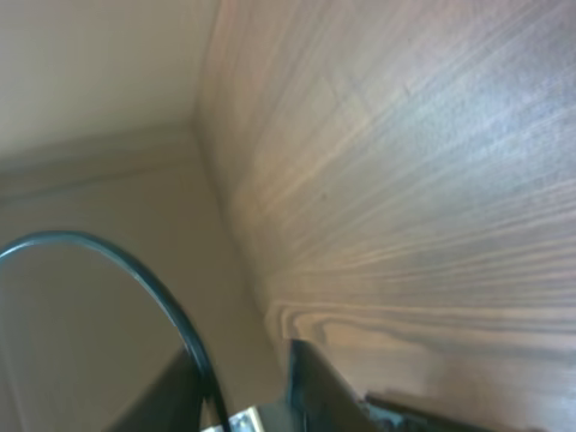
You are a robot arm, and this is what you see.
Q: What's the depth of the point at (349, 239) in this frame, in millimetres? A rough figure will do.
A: 568 millimetres
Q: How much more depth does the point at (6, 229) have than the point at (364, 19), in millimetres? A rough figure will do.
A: 458 millimetres
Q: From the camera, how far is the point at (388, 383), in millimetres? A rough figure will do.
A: 586 millimetres
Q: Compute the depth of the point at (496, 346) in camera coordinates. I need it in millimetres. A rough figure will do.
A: 398 millimetres
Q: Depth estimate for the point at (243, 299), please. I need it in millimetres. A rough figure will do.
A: 1003 millimetres
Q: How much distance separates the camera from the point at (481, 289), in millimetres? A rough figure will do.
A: 395 millimetres
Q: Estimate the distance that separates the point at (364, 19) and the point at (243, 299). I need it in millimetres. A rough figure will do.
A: 745 millimetres
